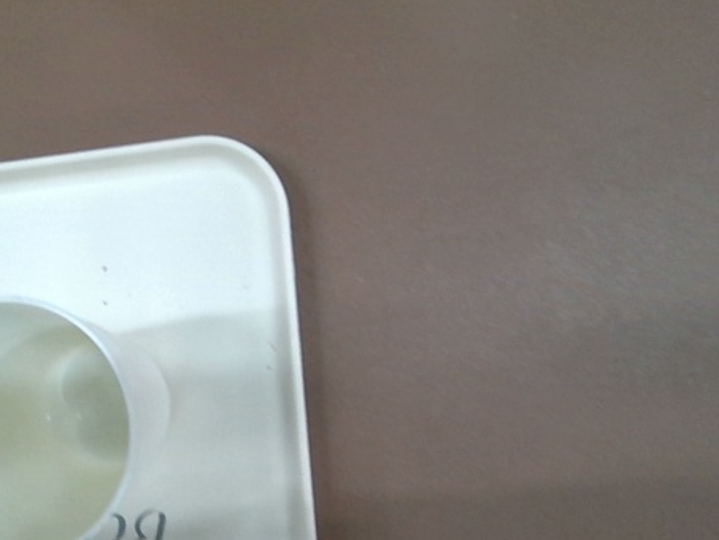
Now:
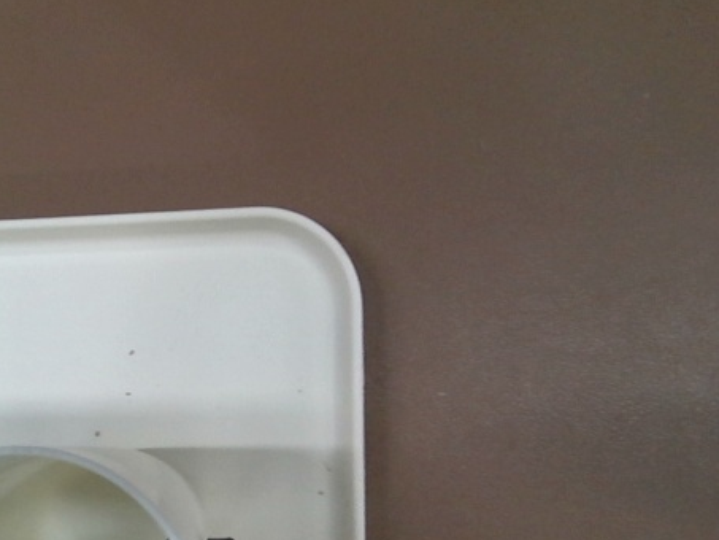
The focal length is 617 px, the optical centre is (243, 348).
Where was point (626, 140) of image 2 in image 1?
[499, 55]
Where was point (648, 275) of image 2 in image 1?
[520, 168]
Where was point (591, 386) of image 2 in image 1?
[478, 262]
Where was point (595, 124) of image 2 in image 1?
[474, 43]
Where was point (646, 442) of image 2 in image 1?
[523, 303]
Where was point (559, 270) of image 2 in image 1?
[449, 170]
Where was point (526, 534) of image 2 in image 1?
[432, 385]
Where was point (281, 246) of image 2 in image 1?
[220, 168]
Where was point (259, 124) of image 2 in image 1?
[194, 64]
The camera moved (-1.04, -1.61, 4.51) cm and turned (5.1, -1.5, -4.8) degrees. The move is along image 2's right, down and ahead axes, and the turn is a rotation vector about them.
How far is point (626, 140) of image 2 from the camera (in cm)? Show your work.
In image 1: (499, 55)
Lens distortion: small
With the camera's turn undone = (499, 55) rotated by (-5.1, 1.5, 4.8) degrees = (530, 139)
Parallax in x = 530 − 626 = -96 px
Pixels from centre = 530 − 243 = 287 px
Depth = (focal length × move right − pixels from centre × move ahead) / parallax = (617 × (-1.04) − 287 × 4.51) / (-96) = (-641.68 − 1294.37) / (-96) = -1936.05 / (-96) = 20.2 cm
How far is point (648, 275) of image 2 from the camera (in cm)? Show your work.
In image 1: (520, 168)
Lens distortion: small
With the camera's turn undone = (520, 168) rotated by (-5.1, 1.5, 4.8) degrees = (546, 248)
Parallax in x = 546 − 648 = -102 px
Pixels from centre = 546 − 243 = 303 px
Depth = (focal length × move right − pixels from centre × move ahead) / parallax = (617 × (-1.04) − 303 × 4.51) / (-102) = (-641.68 − 1366.53) / (-102) = -2008.21 / (-102) = 19.7 cm
